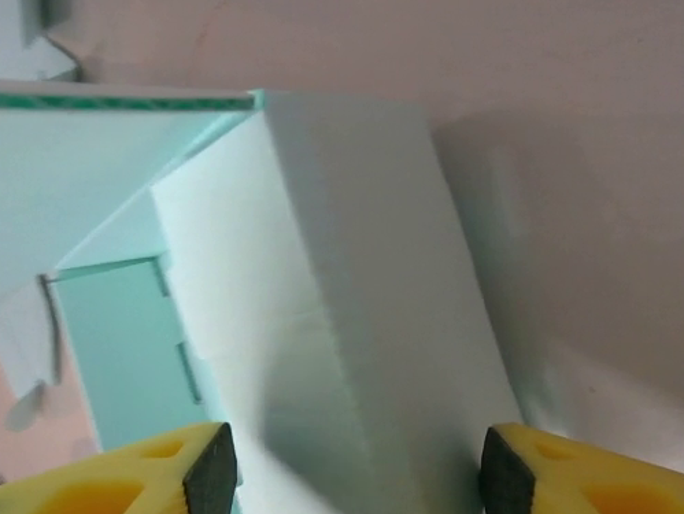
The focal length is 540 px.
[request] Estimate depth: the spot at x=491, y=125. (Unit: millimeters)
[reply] The spot at x=491, y=125 sits about 114 millimetres away.
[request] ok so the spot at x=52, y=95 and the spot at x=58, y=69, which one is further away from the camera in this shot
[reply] It's the spot at x=58, y=69.
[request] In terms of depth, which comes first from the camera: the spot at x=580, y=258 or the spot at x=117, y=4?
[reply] It looks like the spot at x=580, y=258 is nearer.
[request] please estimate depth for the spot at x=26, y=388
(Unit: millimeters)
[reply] 406 millimetres or so.
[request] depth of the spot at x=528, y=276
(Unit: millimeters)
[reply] 114 millimetres or so.
